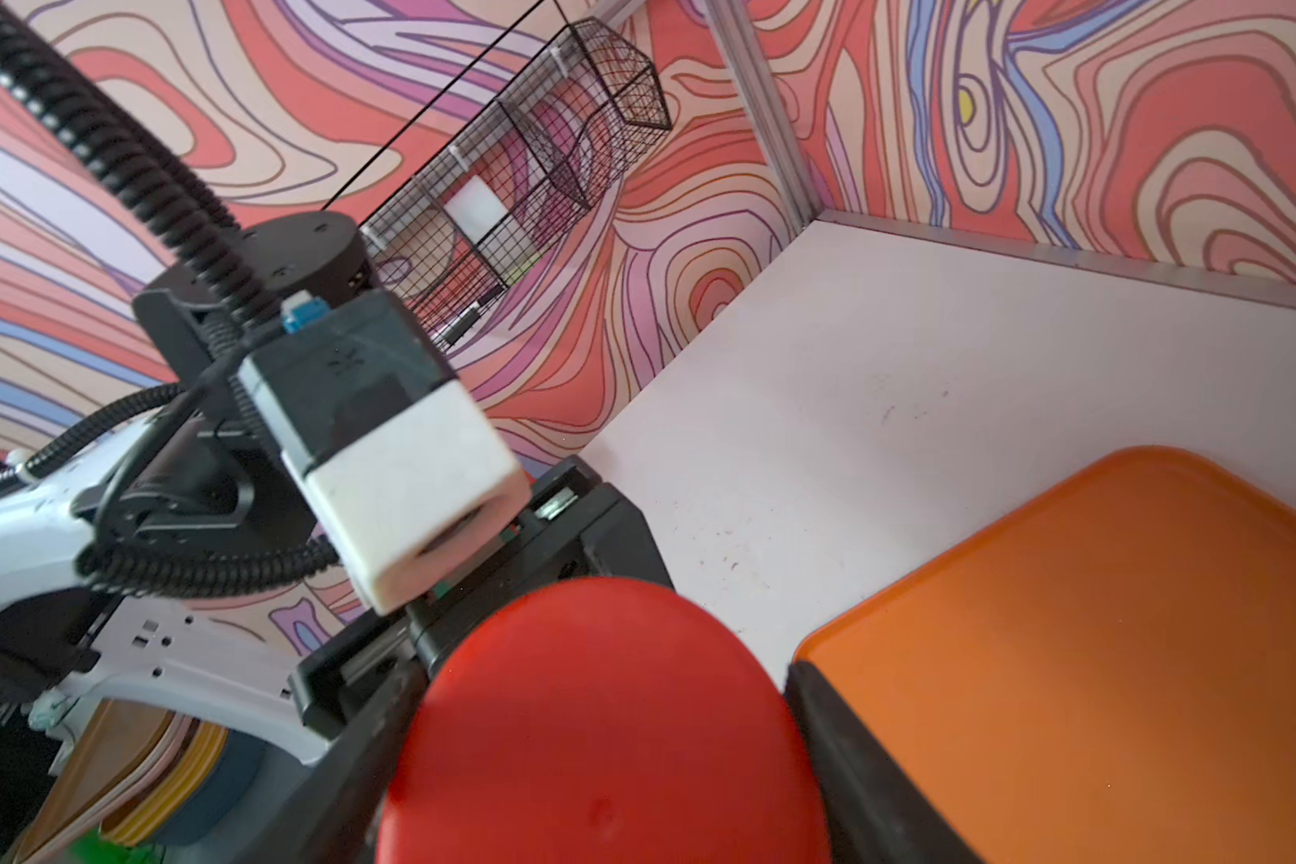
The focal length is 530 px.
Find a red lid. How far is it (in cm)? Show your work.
Location: (603, 737)
Opposite edges: (414, 720), (792, 720)
Size in the image = 792 - 414 = 378 px
Real size ≈ 5.5 cm
Distance from the camera = focal length * real size / size in the image = 530 * 5.5 / 378 = 7.7 cm
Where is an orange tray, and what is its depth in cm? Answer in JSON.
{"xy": [1122, 681], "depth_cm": 31.3}
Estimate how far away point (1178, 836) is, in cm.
26.9
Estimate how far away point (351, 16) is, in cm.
55.4
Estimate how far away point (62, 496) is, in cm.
24.7
